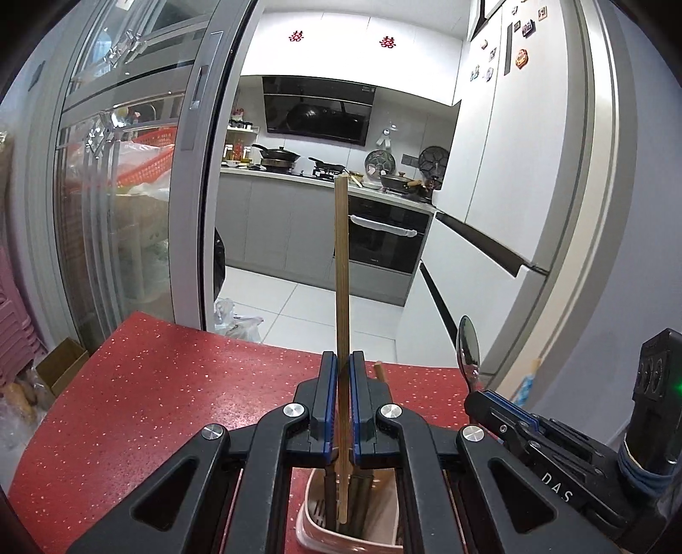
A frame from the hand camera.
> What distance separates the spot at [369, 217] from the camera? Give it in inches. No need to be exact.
68 in
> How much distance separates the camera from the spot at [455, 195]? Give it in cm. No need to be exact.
97 cm
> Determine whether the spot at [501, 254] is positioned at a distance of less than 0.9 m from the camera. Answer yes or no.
Yes
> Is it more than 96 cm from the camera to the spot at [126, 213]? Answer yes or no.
No
